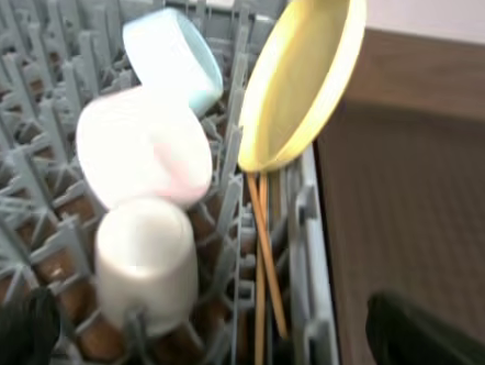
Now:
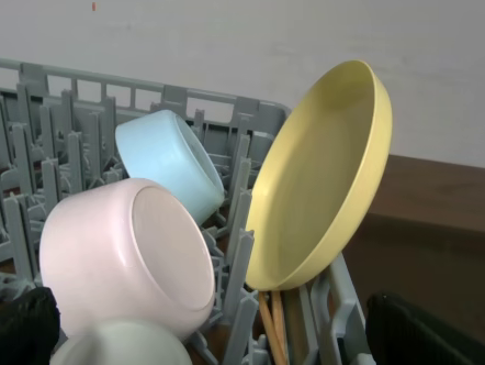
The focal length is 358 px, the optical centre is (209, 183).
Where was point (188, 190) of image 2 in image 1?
[190, 87]
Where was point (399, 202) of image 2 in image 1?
[392, 86]
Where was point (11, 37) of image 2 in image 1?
out of view
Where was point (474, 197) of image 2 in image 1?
[469, 78]
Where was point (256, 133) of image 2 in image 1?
[258, 17]
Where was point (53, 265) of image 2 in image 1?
[90, 159]
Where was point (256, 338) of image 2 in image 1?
[244, 205]
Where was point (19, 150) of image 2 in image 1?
[36, 47]
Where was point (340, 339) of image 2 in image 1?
[301, 208]
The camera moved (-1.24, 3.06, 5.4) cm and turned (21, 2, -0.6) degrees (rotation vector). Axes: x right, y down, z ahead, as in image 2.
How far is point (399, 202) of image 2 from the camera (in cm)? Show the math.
Match in image 1: (392, 86)
Lens distortion: small
Corrected for the turn = (392, 86) rotated by (-21, -2, 0.6) degrees = (372, 222)
Shift in x = 372 - 399 = -27 px
Pixels from centre = 372 - 209 = 163 px
Depth = (focal length * move right - pixels from centre * move ahead) / shift = (358 * (-1.24) - 163 * 5.4) / (-27) = (-443.92 - 880.2) / (-27) = -1324.12 / (-27) = 49.0 cm
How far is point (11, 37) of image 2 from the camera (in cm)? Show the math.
Match in image 1: out of view, so can't triangulate
Depth: about 55.6 cm
